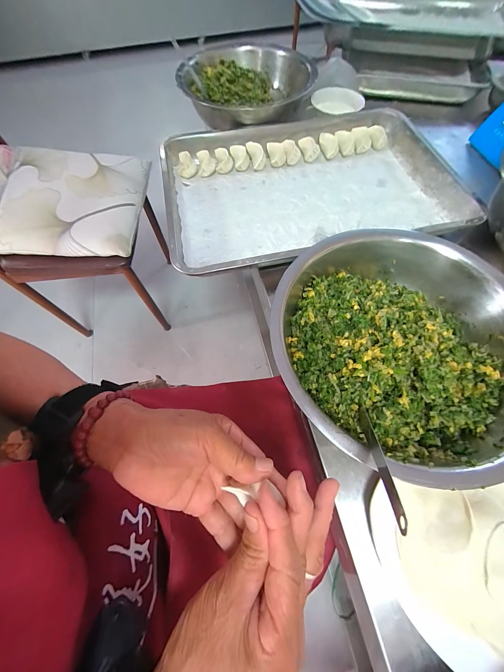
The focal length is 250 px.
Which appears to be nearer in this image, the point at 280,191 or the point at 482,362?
the point at 482,362

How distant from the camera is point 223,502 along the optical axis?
0.207 meters

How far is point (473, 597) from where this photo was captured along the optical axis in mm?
216

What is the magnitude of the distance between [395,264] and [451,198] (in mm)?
193

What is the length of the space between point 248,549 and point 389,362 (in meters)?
0.197

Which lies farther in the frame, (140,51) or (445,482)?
(140,51)

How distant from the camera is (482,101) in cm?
53.5

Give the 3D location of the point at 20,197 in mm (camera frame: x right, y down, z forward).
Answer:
(-551, -329, 589)

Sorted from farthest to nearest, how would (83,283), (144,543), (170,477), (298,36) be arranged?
(298,36), (83,283), (144,543), (170,477)

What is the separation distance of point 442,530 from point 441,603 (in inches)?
2.28

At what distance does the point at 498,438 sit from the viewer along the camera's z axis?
0.754 feet

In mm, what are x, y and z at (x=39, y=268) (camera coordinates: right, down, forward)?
(-530, -170, 619)

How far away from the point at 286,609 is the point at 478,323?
0.345 m

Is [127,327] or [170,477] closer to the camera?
[170,477]

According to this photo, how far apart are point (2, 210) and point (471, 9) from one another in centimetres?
122.9

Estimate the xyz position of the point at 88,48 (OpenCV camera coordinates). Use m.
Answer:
(-1.133, -1.987, 1.715)

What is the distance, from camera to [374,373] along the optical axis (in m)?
0.244

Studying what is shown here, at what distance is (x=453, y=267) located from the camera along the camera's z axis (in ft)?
0.989

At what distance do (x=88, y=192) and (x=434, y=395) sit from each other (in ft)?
2.723

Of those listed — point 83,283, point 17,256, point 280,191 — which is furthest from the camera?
point 83,283

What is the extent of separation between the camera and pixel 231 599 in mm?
155

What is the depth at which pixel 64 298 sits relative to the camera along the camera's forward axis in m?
1.044

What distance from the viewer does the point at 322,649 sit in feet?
2.098
